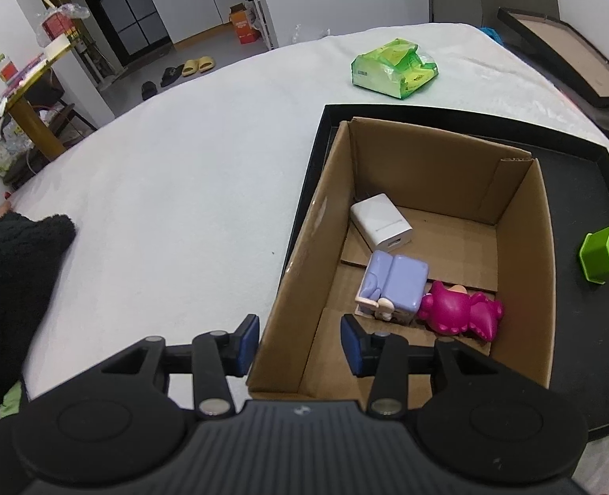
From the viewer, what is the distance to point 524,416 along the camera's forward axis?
0.045 m

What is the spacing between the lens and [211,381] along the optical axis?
0.070 m

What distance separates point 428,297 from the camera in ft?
0.647

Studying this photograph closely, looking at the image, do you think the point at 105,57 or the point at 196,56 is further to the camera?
the point at 105,57

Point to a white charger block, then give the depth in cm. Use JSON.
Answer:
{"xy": [381, 226], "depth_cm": 23.7}

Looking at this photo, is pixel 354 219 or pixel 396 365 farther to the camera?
pixel 354 219

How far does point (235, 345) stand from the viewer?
0.343 ft

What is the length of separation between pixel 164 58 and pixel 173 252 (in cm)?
263.5

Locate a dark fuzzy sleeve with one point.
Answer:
(24,272)

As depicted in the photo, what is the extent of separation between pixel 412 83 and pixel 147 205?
42.4 centimetres

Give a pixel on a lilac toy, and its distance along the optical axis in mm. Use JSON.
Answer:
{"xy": [399, 286], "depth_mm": 195}

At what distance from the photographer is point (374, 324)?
217 mm

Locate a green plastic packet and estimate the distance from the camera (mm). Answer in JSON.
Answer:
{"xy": [395, 68], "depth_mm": 352}

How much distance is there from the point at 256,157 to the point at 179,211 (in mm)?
122

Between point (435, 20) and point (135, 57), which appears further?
point (135, 57)

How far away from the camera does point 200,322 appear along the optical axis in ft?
0.863

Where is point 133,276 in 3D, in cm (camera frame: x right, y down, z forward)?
(-20.6, 3.4, 31.0)

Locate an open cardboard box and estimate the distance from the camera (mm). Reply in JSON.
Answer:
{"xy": [521, 244], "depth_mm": 175}

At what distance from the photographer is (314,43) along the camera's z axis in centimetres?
53.1

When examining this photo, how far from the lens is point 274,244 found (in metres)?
0.290

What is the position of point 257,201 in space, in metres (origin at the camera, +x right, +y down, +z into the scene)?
(-0.052, -0.051, 0.324)
